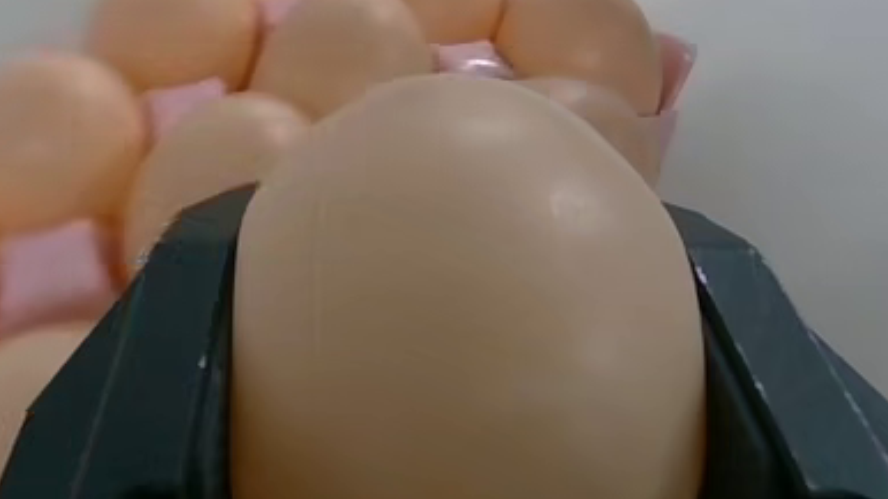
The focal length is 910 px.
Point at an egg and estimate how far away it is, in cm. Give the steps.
Pixel: (470, 339)
Endpoints: (233, 378), (702, 378)
Apparent size = 702 - 233 = 469 px
Physical size ≈ 3.6 cm
Distance = focal length × physical size / apparent size = 910 × 3.6 / 469 = 7.0 cm
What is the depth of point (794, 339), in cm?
6.9
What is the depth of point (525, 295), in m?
0.066
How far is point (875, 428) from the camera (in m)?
0.062
